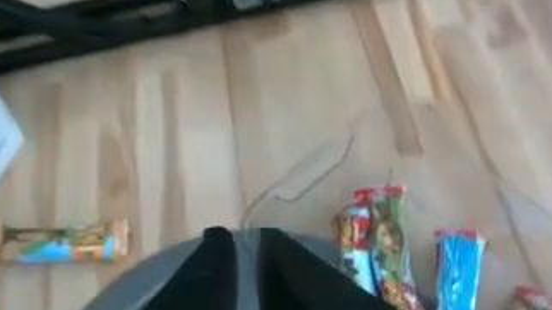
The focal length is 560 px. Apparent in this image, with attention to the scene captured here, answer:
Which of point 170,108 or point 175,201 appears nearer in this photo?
point 175,201

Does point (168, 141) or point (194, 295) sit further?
point (168, 141)

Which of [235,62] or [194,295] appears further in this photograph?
[235,62]

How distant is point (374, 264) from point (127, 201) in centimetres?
23.5

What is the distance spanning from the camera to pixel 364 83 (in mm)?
564

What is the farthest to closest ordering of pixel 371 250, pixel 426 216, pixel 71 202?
pixel 71 202 > pixel 426 216 > pixel 371 250

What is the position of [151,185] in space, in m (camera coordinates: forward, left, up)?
(0.530, 0.120, -0.030)

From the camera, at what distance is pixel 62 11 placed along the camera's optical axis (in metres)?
0.639

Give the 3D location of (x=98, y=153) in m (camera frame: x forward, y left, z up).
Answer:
(0.556, 0.182, 0.002)

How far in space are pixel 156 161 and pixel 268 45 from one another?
175 mm

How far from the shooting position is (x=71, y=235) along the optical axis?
19.34 inches

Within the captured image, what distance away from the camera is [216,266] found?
8.6 cm

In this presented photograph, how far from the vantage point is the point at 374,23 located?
60.1 cm

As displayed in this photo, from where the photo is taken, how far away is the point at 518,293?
446 mm

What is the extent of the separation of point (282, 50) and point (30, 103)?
11.25 inches

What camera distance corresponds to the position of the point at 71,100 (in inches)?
23.48

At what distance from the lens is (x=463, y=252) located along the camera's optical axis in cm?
44.0

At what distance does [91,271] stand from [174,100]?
0.195 m

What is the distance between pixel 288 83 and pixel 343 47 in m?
0.069

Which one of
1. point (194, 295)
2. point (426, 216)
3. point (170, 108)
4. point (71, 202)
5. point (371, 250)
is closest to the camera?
point (194, 295)

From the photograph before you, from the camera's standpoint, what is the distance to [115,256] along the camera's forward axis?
0.489m

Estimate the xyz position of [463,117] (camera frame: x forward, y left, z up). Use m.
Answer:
(0.532, -0.168, 0.034)

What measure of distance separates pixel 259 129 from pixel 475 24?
0.239m
